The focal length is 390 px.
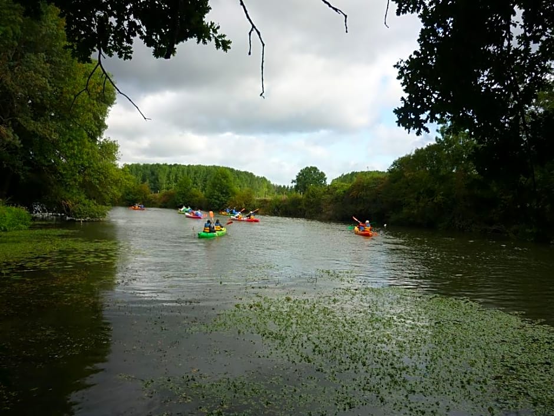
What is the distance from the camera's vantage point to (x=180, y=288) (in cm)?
1218

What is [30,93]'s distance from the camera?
23.2m

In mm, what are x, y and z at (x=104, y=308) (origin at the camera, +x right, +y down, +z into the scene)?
(-4200, 2447, 9484)

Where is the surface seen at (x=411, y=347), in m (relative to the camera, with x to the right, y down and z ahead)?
(2.66, 2.76, 7.75)

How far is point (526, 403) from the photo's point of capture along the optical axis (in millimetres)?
5695

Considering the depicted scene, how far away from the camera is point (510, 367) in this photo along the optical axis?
6.94 m

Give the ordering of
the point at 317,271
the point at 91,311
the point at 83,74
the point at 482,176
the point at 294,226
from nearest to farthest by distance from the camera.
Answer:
the point at 482,176 < the point at 91,311 < the point at 317,271 < the point at 83,74 < the point at 294,226

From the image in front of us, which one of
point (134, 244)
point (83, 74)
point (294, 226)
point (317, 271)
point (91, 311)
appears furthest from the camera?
point (294, 226)

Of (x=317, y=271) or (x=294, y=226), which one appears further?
(x=294, y=226)

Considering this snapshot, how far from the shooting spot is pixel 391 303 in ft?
37.2

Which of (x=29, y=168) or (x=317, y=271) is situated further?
(x=29, y=168)

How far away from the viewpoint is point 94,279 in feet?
41.4

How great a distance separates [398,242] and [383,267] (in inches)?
549

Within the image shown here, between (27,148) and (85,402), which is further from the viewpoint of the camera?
(27,148)

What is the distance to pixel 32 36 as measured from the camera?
23.3 m

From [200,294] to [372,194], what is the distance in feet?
185

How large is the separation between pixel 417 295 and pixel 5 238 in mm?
20972

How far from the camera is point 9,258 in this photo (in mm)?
15438

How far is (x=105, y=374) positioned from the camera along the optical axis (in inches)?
239

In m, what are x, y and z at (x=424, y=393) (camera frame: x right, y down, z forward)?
(2.21, 2.77, 5.85)

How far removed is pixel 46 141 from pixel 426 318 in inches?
1068

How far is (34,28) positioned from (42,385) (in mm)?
24403

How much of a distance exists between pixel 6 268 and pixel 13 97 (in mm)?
13203
